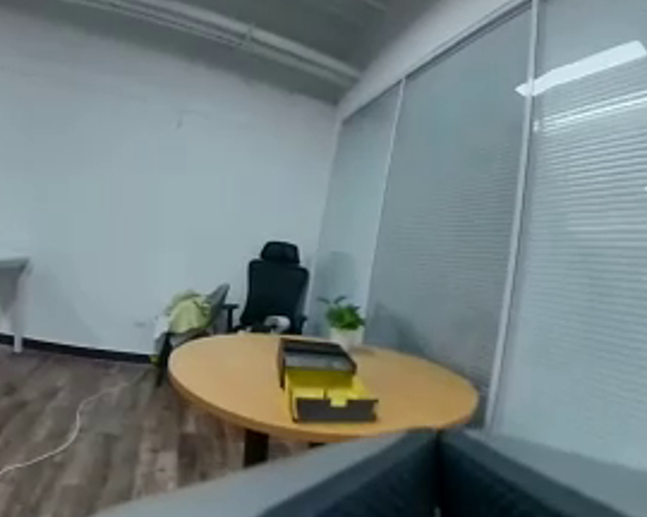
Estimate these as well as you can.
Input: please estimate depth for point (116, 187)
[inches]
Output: Around 116.1 in.
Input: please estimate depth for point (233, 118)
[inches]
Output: Around 126.5 in.
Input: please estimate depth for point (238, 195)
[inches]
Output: Around 128.4 in.
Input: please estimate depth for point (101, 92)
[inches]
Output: Around 112.3 in.
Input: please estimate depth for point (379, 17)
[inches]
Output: Around 114.0 in.
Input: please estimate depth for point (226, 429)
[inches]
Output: Around 83.2 in.
